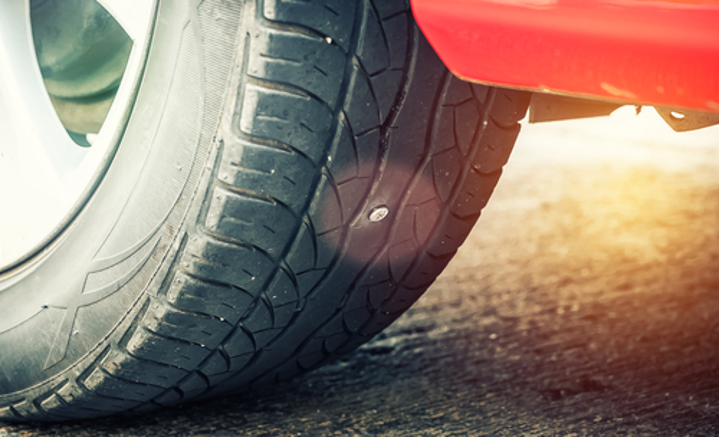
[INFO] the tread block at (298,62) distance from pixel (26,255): 7.5 in
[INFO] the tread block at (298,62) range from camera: 17.8 in
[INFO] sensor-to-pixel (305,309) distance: 21.0 in
